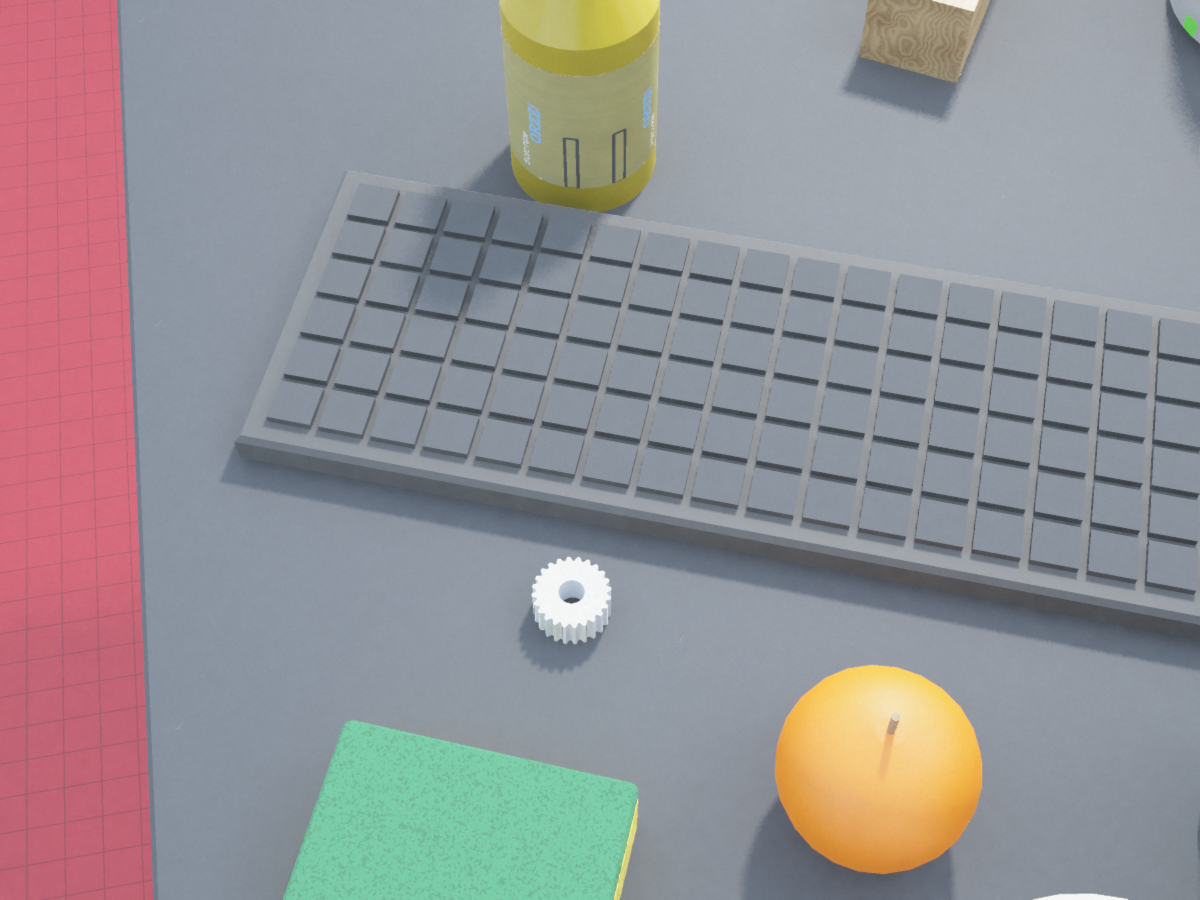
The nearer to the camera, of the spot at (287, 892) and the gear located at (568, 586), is the spot at (287, 892).
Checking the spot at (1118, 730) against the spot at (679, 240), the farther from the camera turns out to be the spot at (679, 240).
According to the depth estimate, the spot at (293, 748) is 53.2 cm from the camera.
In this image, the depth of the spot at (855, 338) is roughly 59.7 cm.
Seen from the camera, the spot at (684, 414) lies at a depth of 58.0 cm.
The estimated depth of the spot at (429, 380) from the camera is 58.9 cm.
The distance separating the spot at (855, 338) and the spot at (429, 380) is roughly 15.4 cm.
